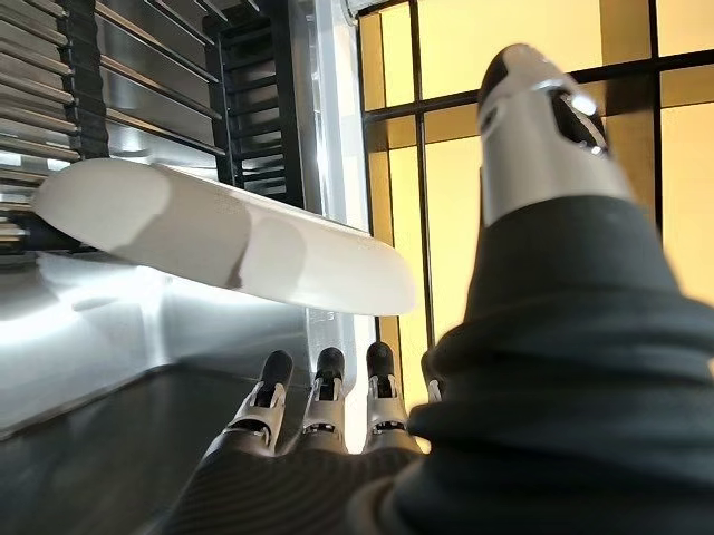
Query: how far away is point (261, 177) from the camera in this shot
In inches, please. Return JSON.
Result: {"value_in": 11.8}
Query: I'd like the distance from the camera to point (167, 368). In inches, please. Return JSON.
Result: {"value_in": 15.0}
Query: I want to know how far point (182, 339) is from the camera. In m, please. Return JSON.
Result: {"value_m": 0.380}
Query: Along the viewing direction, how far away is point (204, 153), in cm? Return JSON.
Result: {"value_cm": 28.7}
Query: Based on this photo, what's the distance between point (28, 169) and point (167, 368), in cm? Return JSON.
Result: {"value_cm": 27.6}
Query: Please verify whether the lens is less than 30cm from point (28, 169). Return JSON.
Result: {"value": true}
